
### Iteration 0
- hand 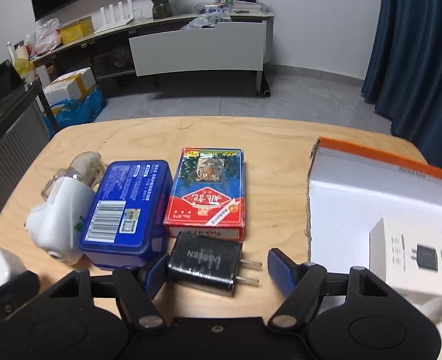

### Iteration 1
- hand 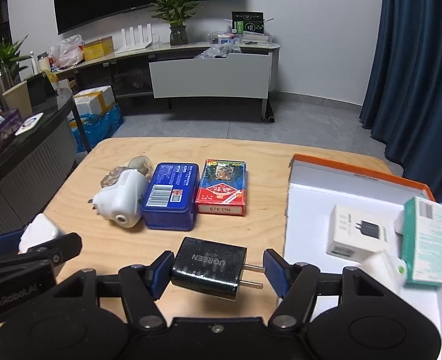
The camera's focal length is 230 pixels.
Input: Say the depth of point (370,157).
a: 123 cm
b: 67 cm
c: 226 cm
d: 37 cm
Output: d: 37 cm
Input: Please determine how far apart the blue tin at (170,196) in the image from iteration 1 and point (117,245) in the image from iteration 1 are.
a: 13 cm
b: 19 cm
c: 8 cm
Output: c: 8 cm
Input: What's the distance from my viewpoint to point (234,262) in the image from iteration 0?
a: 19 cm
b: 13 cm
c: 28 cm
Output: b: 13 cm
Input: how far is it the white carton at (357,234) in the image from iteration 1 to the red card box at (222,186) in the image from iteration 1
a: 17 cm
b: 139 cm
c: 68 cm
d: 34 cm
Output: a: 17 cm
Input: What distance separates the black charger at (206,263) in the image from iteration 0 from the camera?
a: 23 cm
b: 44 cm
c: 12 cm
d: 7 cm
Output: c: 12 cm
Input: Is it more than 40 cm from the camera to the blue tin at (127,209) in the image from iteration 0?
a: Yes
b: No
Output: b: No
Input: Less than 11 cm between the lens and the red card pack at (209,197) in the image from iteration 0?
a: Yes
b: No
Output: b: No
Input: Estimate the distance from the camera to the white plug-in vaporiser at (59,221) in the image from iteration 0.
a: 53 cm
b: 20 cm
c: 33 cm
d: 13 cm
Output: d: 13 cm
